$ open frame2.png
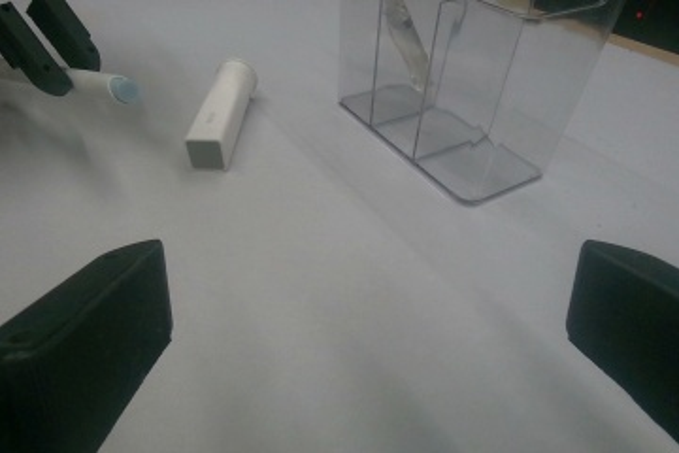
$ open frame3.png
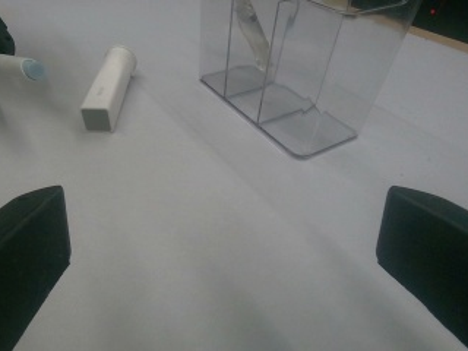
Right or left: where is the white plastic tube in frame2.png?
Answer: Left
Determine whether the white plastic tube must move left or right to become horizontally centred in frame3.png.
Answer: Right
